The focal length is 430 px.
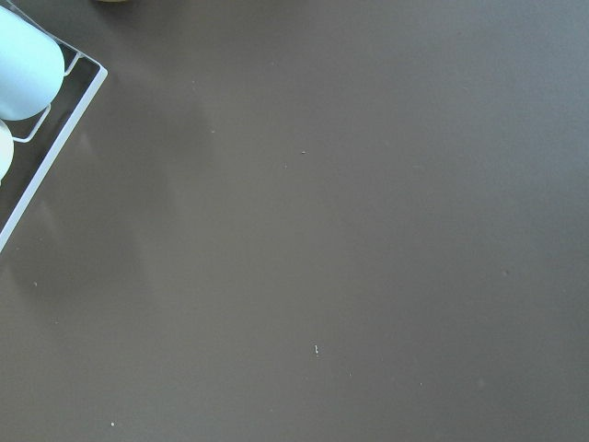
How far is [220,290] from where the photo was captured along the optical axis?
415mm

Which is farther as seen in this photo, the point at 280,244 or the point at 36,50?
the point at 280,244

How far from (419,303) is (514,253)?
0.108m

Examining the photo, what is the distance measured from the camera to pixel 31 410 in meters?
0.409

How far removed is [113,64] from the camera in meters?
0.414

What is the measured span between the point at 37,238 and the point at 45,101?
0.492ft

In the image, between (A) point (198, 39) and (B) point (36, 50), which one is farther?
(A) point (198, 39)

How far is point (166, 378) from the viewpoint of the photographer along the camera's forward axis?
413mm

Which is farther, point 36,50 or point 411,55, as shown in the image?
point 411,55

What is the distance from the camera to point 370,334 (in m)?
0.419

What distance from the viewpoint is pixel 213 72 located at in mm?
416

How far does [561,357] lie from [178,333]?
0.380 m

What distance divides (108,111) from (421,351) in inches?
15.12

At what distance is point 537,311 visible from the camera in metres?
0.424

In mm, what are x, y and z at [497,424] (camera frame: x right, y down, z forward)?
(200, 199, 422)

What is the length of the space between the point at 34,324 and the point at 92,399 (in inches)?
3.57

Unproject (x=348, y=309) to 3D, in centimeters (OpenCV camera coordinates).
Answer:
(5.2, 8.4, 41.9)

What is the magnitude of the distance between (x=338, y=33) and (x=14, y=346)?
43.6cm

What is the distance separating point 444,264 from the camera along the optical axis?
16.60 inches

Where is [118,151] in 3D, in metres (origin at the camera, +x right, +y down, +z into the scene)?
(-0.170, -0.070, 0.413)

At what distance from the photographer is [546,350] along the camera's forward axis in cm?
42.4
